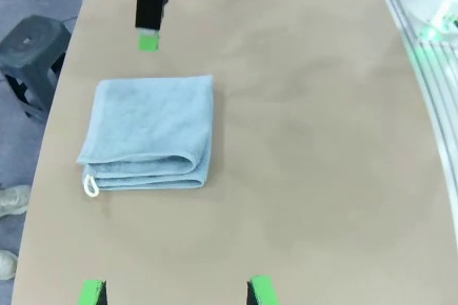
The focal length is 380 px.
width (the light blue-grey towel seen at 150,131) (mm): 177
